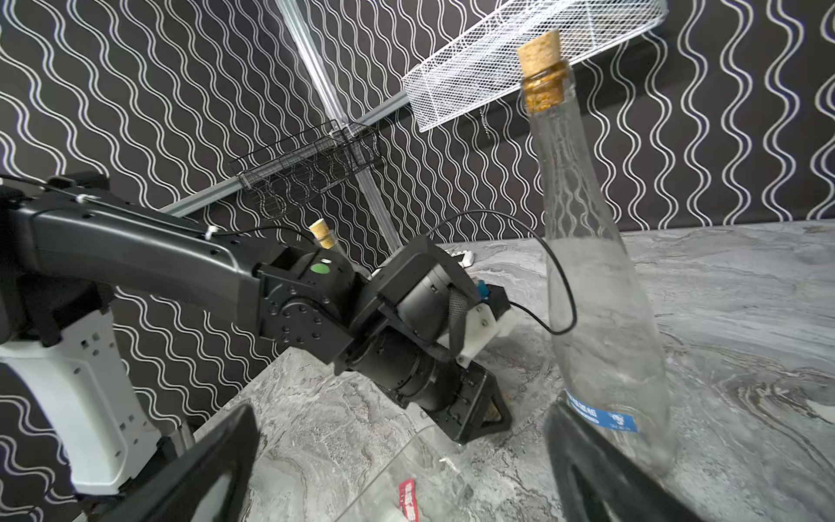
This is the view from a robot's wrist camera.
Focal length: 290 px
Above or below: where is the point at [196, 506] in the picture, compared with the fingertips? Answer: below
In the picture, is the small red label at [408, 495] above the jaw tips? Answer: no
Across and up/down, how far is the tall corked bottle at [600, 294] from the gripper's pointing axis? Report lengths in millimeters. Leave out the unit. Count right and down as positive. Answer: 131, 22
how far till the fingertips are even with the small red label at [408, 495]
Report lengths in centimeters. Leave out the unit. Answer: 11.9
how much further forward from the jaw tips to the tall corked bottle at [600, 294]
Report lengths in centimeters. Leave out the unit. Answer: 10.4
